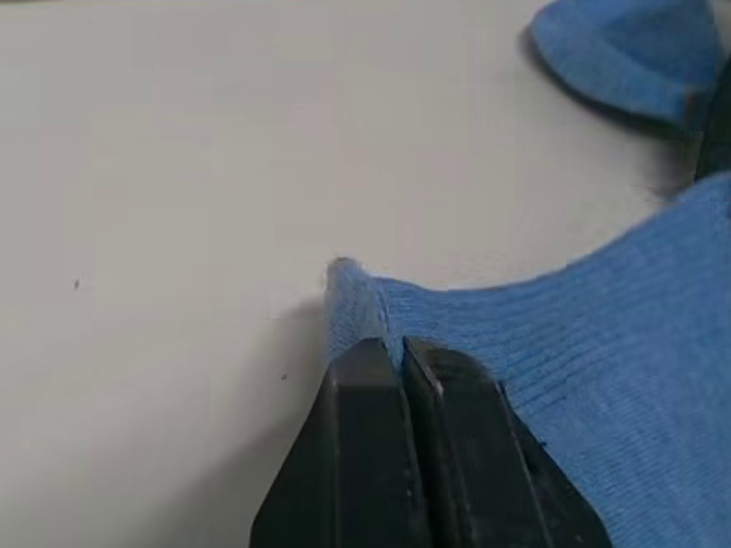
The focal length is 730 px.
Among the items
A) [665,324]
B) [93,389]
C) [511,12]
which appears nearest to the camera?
[93,389]

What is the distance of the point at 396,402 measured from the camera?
74 millimetres

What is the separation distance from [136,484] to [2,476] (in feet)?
0.069

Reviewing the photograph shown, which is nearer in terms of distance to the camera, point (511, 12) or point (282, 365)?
point (282, 365)

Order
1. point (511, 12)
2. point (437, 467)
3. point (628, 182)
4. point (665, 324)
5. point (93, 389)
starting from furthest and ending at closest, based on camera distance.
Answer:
point (511, 12), point (628, 182), point (665, 324), point (93, 389), point (437, 467)

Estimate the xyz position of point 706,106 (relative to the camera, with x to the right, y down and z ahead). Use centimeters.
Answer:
(10.7, -5.3, 23.8)

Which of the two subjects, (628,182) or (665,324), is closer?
(665,324)

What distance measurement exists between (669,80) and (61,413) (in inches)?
8.25

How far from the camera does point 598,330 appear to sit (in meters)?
0.161

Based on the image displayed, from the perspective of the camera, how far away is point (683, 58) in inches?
10.48

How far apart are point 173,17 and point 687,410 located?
17.0cm

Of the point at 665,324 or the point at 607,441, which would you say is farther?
the point at 665,324

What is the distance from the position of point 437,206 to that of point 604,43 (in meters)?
0.106

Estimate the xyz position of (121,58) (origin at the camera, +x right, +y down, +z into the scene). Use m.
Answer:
(-0.065, -0.057, 0.193)

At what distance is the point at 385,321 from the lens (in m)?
0.141

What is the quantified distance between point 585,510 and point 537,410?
76mm

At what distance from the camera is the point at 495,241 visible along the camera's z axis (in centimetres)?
18.9

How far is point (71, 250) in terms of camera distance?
0.485 feet

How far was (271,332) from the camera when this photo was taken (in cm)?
15.1

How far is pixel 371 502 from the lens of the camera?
0.203 feet

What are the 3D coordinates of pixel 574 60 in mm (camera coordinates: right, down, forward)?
(69, -71, 251)

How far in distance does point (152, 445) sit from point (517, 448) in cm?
7.8

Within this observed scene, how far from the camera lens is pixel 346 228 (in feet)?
0.578
